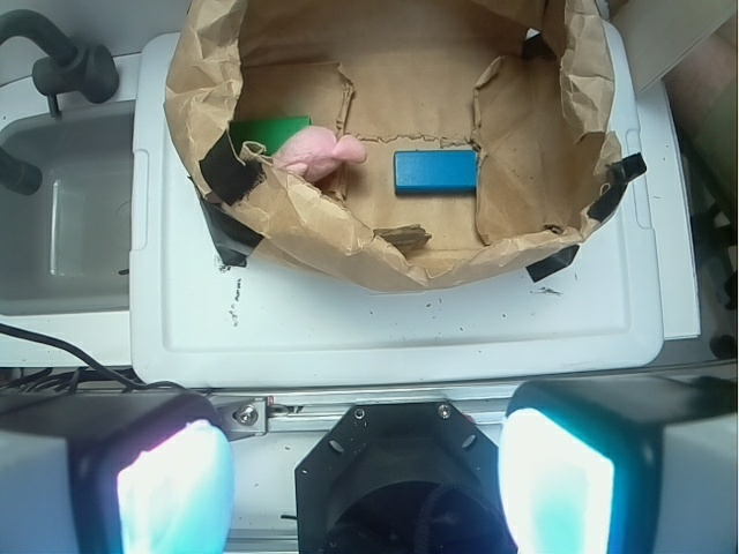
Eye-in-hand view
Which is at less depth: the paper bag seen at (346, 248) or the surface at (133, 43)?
the paper bag seen at (346, 248)
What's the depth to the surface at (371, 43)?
295 mm
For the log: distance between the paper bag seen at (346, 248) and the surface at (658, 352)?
267 mm
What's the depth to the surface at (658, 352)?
273 mm
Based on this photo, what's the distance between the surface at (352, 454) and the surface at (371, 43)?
310 mm
